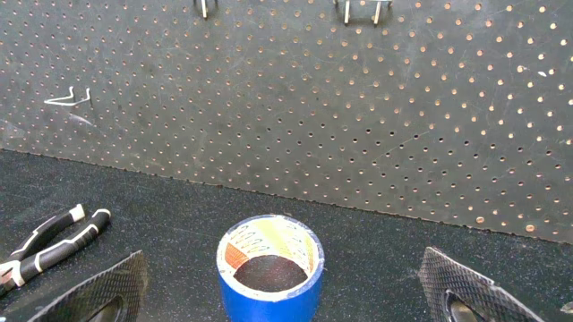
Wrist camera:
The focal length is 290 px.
left/right shift for the tape roll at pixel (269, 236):
18 mm left
fingertip advance needed to reach the tape roll:
149 mm
